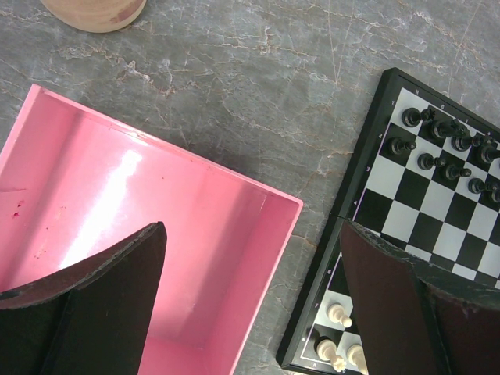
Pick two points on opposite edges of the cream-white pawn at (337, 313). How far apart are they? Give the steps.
Actual size ~ 2.4 cm
Opposite edges: (330, 306), (349, 326)
Size in the image = sqrt((349 - 330)**2 + (326 - 306)**2) = 28 px
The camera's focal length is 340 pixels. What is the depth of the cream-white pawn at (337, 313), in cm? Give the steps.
Depth = focal length * actual size / size in the image = 340 * 2.4 / 28 = 29.1 cm
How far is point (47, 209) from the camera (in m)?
0.241
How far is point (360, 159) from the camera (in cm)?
29.8
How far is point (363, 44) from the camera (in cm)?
30.6
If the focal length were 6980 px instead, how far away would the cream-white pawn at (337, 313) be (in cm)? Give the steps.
Depth = focal length * actual size / size in the image = 6980 * 2.4 / 28 = 598.3 cm
